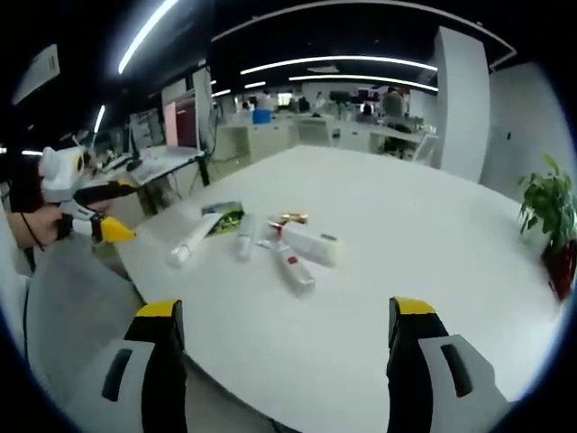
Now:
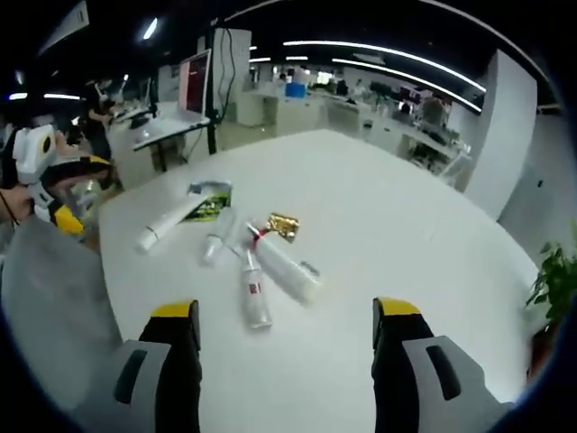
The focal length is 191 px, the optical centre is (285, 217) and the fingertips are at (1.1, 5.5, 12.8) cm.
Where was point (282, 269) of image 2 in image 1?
[307, 245]
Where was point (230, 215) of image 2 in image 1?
[251, 218]
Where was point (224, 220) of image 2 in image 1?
[248, 223]
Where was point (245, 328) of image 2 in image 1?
[291, 293]
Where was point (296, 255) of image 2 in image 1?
[315, 232]
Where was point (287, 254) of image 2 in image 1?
[307, 232]
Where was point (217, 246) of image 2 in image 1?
[248, 243]
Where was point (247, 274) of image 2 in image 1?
[281, 254]
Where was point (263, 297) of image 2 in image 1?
[302, 265]
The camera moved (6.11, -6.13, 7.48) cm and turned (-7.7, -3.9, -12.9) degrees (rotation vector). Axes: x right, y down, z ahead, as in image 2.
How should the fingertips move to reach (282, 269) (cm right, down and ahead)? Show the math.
Same point in image 1: (307, 245)
Lens distortion: small
With the camera's turn undone = (307, 245) rotated by (7.7, 3.9, 12.9) degrees = (316, 225)
Disparity in y = 225 − 269 = -44 px
Pixels from centre = 225 − 217 = 8 px
Depth = (focal length × move down − pixels from centre × move ahead) ÷ disparity = (191 × (-6.13) − 8 × 7.48) ÷ (-44) = (-1170.83 − 59.84) ÷ (-44) = -1230.67 ÷ (-44) = 28.0 cm
Right of the camera = (x − centre x) × depth ÷ focal length = (282 − 285) × 28.0 ÷ 191 = -0.4 cm
Down from the camera = (y − centre y) × depth ÷ focal length = (269 − 217) × 28.0 ÷ 191 = 7.6 cm
Offset = (right, down, depth) − fingertips = (-0.4, 7.6, 28.0) − (1.1, 5.5, 12.8) = (-1.5, 2.1, 15.2) cm
Between the fingers? no
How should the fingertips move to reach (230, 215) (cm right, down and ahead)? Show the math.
Same point in image 1: (251, 218)
Lens distortion: small
With the camera's turn undone = (251, 218) rotated by (7.7, 3.9, 12.9) degrees = (267, 186)
Disparity in x = 267 − 230 = 37 px
Pixels from centre = 267 − 285 = -18 px
Depth = (focal length × move right − pixels from centre × move ahead) ÷ disparity = (191 × 6.11 − (-18) × 7.48) ÷ 37 = (1167.01 − (-134.64)) ÷ 37 = 1301.65 ÷ 37 = 35.2 cm
Right of the camera ≈ -10.4 cm
Down from the camera ≈ -0.5 cm
Offset = (right, down, depth) − fingertips = (-10.4, -0.5, 35.2) − (1.1, 5.5, 12.8) = (-11.5, -6.0, 22.4) cm
Between the fingers? no
